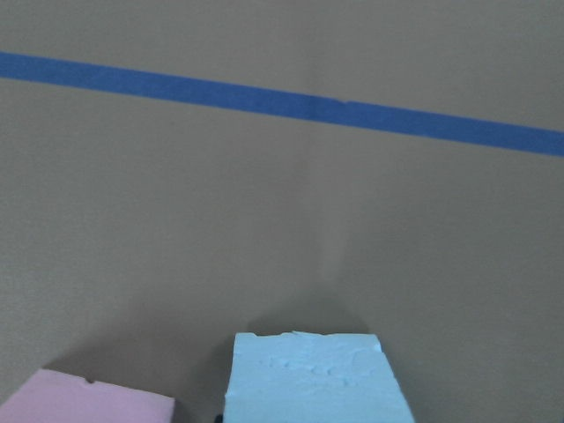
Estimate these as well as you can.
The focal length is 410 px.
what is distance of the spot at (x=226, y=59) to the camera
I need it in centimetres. 16.5 cm
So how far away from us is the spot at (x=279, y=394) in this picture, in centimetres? 13.8 cm
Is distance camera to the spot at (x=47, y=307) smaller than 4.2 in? No
